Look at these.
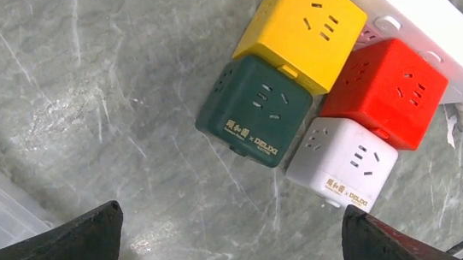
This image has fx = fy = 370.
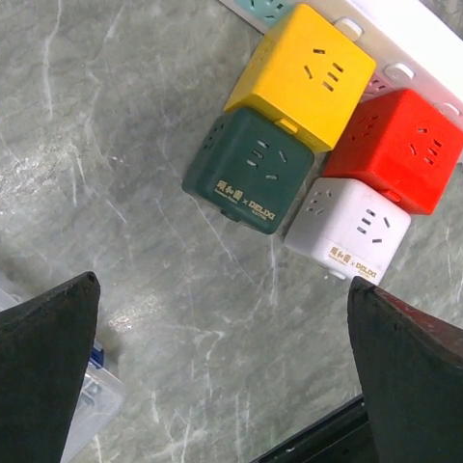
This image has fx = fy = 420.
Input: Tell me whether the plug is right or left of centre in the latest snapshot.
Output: right
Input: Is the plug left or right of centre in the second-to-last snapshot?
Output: right
